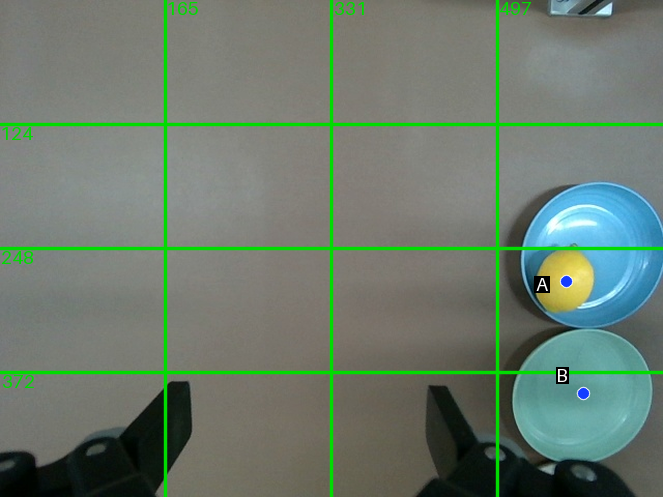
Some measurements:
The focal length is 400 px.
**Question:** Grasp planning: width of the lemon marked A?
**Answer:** My estimate is 3.1 inches.

